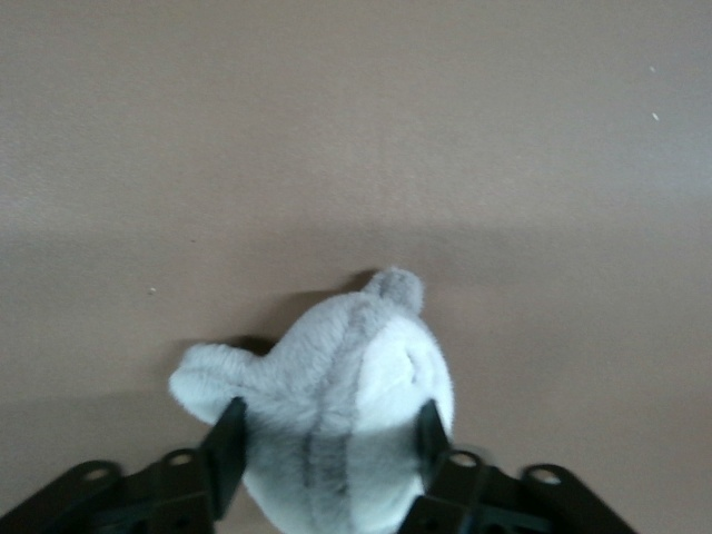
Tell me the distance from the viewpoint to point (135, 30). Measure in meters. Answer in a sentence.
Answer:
I'd say 0.159 m.
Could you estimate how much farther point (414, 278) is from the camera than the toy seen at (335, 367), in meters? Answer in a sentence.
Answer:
Point (414, 278) sits 0.052 m further back.
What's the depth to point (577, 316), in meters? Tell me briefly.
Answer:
About 0.233 m from the camera.
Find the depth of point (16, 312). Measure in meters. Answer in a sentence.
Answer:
I'd estimate 0.159 m.
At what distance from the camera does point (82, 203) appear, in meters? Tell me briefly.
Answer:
Roughly 0.161 m.
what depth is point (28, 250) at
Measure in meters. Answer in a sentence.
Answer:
It's about 0.158 m away.
